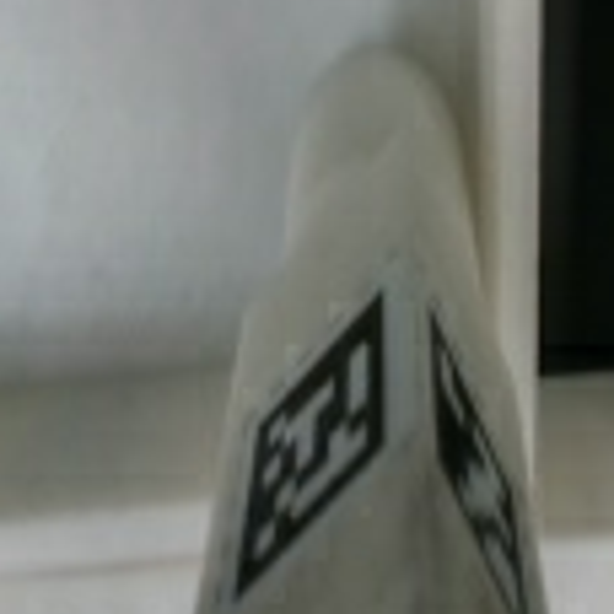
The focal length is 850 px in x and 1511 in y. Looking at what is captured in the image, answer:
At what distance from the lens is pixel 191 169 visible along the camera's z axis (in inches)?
6.40

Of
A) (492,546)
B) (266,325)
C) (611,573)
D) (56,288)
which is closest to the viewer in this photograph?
(492,546)

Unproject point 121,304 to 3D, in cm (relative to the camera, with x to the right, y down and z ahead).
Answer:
(-3.6, 0.0, 17.2)

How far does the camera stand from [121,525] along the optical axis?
157 mm

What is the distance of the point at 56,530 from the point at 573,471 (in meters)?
0.095

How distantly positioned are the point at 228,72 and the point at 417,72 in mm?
34

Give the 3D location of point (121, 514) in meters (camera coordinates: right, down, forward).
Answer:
(-0.033, 0.021, 0.158)

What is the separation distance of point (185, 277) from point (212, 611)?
0.079 metres

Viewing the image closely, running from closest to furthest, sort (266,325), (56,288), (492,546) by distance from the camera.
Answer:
(492,546) → (266,325) → (56,288)

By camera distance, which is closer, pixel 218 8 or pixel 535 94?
pixel 535 94

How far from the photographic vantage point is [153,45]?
0.156 meters

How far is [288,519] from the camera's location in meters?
0.094

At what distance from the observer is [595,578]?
148mm

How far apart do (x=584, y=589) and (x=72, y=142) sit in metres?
0.104

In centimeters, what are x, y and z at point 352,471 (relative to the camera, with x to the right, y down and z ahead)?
(0.5, 1.0, 8.9)

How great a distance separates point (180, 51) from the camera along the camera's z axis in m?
0.156

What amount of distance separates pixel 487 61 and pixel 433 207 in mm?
27

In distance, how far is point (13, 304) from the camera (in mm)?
173

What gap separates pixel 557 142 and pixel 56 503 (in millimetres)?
100

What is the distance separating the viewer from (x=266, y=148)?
6.32 inches

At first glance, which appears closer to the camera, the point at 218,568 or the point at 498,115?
the point at 218,568

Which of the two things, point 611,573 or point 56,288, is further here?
point 56,288

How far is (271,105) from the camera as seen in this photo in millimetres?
158
